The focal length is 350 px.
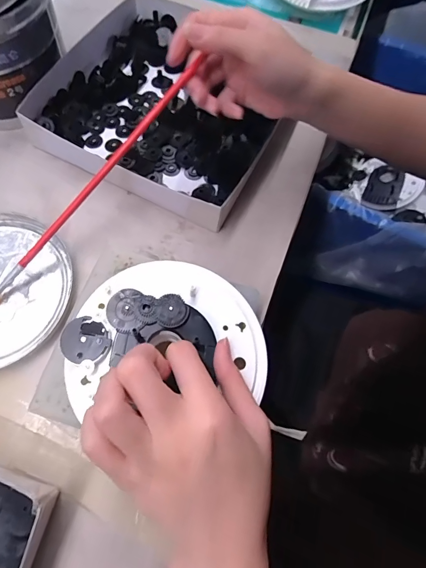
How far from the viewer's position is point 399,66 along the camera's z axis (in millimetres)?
689

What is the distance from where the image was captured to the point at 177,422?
16.3cm

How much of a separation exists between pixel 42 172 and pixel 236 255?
0.193 meters

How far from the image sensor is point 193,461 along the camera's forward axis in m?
0.166

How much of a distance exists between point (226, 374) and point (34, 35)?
33.0cm

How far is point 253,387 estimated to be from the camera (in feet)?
0.739

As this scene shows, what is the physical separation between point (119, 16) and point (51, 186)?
21.2 centimetres

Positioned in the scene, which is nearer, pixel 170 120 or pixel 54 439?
pixel 54 439

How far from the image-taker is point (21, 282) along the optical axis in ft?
0.902

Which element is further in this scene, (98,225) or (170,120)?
(170,120)

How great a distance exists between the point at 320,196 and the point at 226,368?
0.404m

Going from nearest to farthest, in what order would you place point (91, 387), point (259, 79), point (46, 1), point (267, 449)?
point (267, 449) < point (91, 387) < point (259, 79) < point (46, 1)

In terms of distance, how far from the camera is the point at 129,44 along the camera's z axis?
0.359 meters

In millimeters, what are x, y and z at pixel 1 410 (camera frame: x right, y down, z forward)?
(-149, 88, 241)

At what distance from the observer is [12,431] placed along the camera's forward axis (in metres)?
0.237

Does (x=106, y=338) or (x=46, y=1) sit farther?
(x=46, y=1)

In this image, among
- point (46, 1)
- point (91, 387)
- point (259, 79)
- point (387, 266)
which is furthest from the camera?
point (387, 266)

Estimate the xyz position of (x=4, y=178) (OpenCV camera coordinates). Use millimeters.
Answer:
(-193, -97, 302)

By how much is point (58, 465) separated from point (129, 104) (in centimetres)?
32.6

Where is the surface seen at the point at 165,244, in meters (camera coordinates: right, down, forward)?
(-0.042, -0.034, 0.300)

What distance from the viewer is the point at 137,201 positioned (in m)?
0.309

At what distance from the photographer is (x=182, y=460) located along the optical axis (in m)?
0.165

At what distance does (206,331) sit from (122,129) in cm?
22.9
